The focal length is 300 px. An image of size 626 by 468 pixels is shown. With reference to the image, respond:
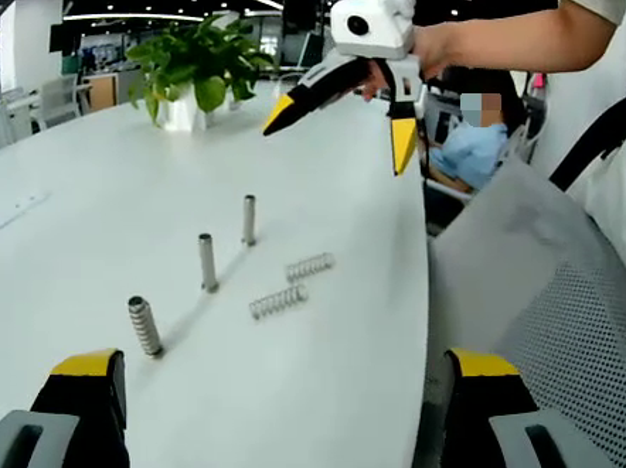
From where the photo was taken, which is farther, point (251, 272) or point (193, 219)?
point (193, 219)

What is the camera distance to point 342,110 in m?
1.102

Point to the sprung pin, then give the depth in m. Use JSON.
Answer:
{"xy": [145, 327], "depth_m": 0.171}

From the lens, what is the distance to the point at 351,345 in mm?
233

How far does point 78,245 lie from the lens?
27.2 centimetres

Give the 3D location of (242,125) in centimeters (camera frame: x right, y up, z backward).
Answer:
(-18.5, 29.5, -75.5)

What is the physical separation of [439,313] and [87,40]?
6974mm

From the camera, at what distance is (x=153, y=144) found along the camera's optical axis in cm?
57.2

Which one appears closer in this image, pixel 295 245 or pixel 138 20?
pixel 295 245

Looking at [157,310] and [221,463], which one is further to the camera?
[157,310]

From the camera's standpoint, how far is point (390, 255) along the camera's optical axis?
34.5 cm

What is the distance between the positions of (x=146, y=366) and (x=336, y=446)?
5.78 inches

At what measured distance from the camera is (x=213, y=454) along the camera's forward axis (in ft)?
0.464

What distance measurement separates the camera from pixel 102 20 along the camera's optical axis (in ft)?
12.238

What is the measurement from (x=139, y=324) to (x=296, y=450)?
132 mm

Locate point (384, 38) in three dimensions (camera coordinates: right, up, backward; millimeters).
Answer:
(71, 177, -227)

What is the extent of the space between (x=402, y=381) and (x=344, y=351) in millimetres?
54

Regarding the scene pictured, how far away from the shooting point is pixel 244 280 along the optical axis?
0.279 m

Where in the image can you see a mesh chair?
(561,321)
